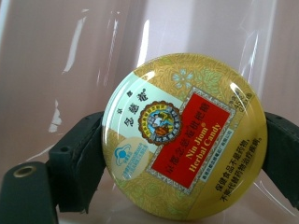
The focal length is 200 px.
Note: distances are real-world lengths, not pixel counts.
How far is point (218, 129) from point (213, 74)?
0.02m

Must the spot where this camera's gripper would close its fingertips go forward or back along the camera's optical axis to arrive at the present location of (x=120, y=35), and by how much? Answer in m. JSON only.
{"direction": "forward", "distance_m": 0.098}

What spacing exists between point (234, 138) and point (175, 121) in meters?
0.02

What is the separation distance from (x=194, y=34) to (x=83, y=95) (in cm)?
12.8

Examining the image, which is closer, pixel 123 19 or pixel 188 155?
pixel 188 155

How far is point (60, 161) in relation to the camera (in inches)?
2.56

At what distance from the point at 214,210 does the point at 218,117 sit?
0.125 ft

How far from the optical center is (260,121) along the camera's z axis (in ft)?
0.26

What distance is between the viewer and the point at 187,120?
79 mm

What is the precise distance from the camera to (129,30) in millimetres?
212

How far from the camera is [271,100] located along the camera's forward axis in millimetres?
191

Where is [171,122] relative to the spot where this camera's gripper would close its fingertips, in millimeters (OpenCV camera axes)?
(-7, -3, -33)

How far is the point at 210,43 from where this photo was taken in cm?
20.5

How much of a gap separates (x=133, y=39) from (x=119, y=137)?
0.511 feet

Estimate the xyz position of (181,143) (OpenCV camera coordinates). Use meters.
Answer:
(0.013, 0.012, 0.080)

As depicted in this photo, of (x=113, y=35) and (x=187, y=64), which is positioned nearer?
(x=187, y=64)

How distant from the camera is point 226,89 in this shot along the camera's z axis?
3.06 inches

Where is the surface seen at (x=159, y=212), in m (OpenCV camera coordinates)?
(0.004, 0.041, 0.082)

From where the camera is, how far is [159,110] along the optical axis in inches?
3.13

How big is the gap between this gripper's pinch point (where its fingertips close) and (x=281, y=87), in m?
0.13

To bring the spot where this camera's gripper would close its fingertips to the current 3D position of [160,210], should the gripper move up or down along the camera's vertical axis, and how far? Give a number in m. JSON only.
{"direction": "down", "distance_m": 0.032}

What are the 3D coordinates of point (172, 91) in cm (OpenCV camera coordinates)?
(0.9, -0.8, 7.9)

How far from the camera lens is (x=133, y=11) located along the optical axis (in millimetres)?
213

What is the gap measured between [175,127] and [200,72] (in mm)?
24
